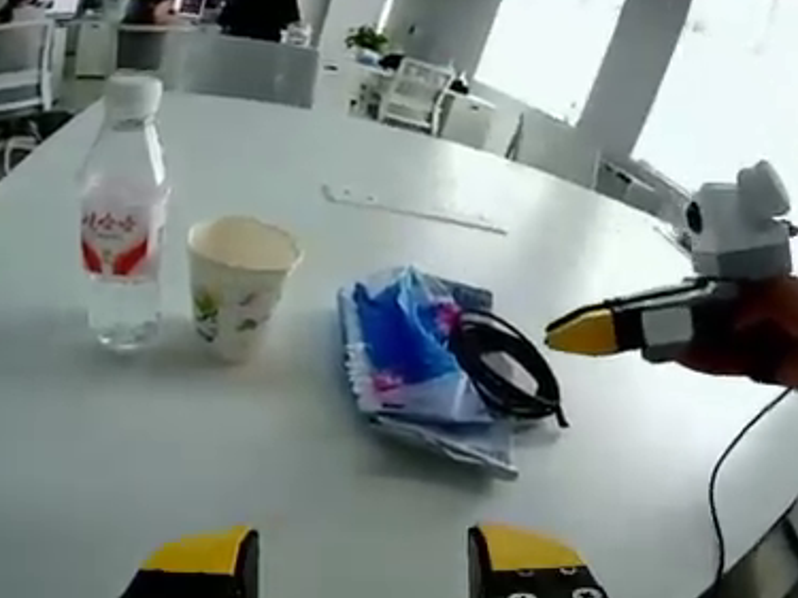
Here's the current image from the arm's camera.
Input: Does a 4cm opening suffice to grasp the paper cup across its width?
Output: no
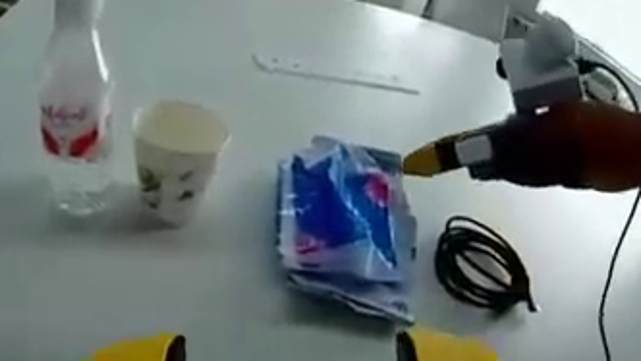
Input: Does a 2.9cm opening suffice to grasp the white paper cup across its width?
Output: no
